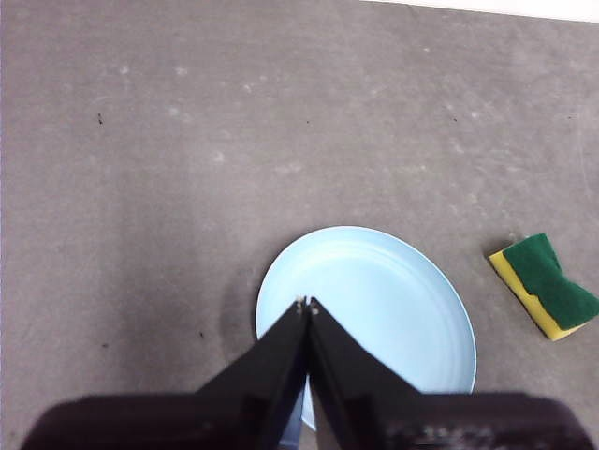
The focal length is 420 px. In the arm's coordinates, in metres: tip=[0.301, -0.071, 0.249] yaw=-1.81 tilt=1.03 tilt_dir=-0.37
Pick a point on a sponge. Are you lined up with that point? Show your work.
Sponge: pixel (560, 307)
Spot straight below the gripper: below the image
Offset right in the image ≈ 0.302 m
Offset up in the image ≈ 0.135 m
Image right, in the arm's axes = (cos(yaw), sin(yaw)) = (cos(-1.81), sin(-1.81)) = (-0.237, -0.972)
Image up, in the arm's axes = (-sin(yaw), cos(yaw)) = (0.972, -0.237)
Move = offset right × image right + offset up × image up = 0.302 × (-0.237, -0.972) + 0.135 × (0.972, -0.237) = (0.060, -0.326) m
Goal = tip + move = (0.301, -0.071) + (0.060, -0.326) = (0.361, -0.397) m
Length of the move = √(0.060² + (-0.326)²) = 0.331 m
Lined up (within 0.02 m)? 0.331 ≥ 0.02, so no
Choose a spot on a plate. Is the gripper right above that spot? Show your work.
Plate: pixel (391, 299)
Spot straight below the gripper: below the image
Offset right in the image ≈ 0.139 m
Offset up in the image ≈ 0.141 m
Image right, in the arm's axes = (cos(yaw), sin(yaw)) = (cos(-1.81), sin(-1.81)) = (-0.237, -0.972)
Image up, in the arm's axes = (-sin(yaw), cos(yaw)) = (0.972, -0.237)
Move = offset right × image right + offset up × image up = 0.139 × (-0.237, -0.972) + 0.141 × (0.972, -0.237) = (0.104, -0.169) m
Goal = tip + move = (0.301, -0.071) + (0.104, -0.169) = (0.405, -0.240) m
Length of the move = √(0.104² + (-0.169)²) = 0.198 m
Lined up (within 0.02 m)? 0.198 ≥ 0.02, so no
